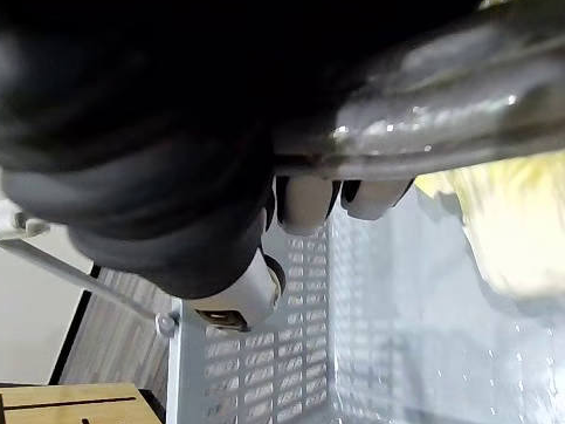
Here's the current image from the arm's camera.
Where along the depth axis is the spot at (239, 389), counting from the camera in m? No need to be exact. 0.24 meters.
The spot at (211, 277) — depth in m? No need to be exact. 0.07 meters.
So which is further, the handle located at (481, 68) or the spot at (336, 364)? The spot at (336, 364).
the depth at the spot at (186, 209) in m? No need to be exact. 0.06 meters.
